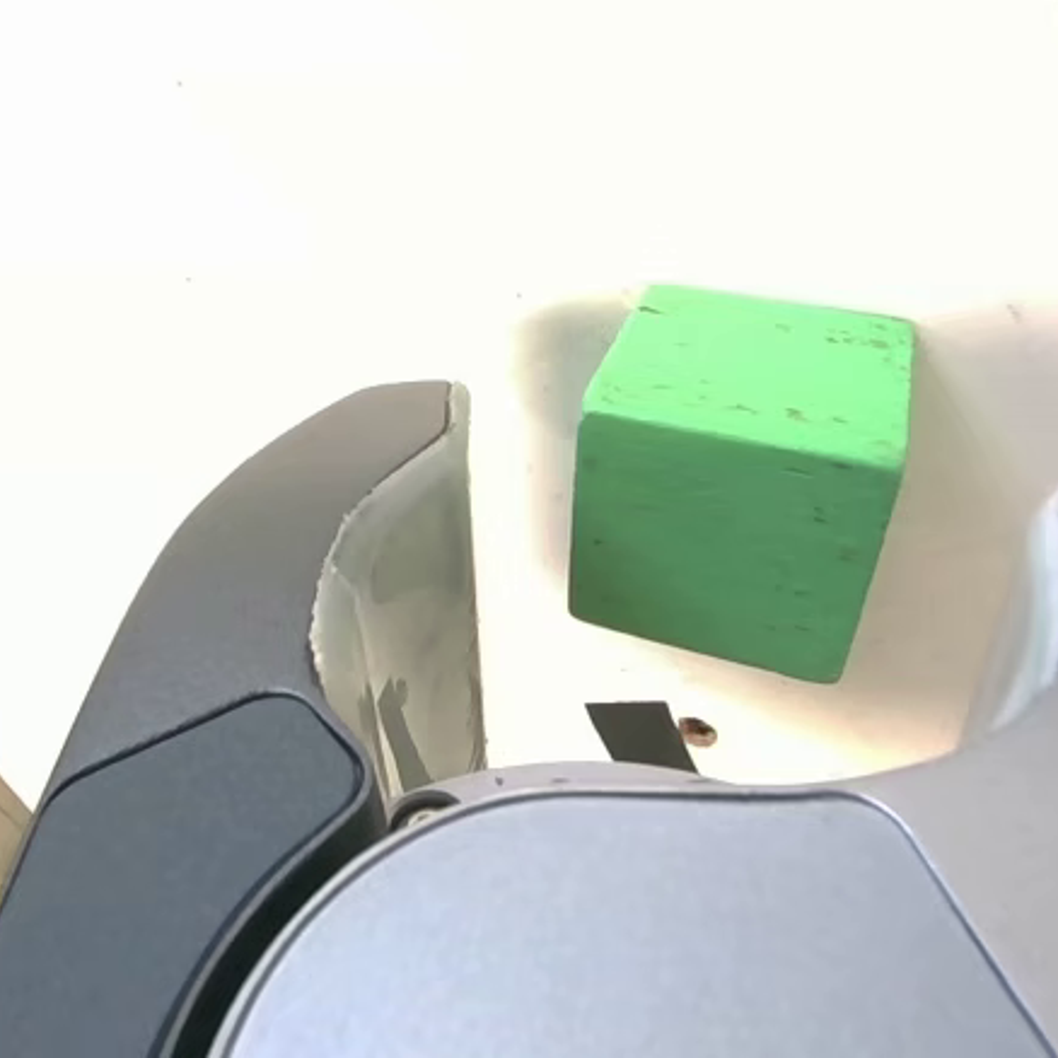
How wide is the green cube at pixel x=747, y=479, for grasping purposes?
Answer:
4.0cm.
